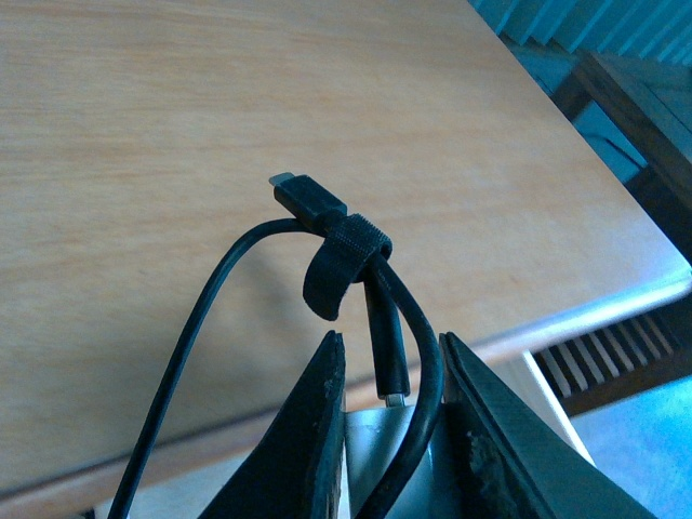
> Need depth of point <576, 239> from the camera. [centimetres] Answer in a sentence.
Measured from the camera, point <576, 239> is 28.8 centimetres away.
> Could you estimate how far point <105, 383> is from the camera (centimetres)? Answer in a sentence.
The distance between the lens and point <105, 383> is 16.0 centimetres.
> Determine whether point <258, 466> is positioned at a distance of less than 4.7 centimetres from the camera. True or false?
False
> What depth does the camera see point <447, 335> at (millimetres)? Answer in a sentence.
The range from the camera to point <447, 335> is 94 millimetres.
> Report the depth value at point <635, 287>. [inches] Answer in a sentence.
The range from the camera to point <635, 287> is 11.0 inches.
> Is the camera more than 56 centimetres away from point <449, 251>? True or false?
False
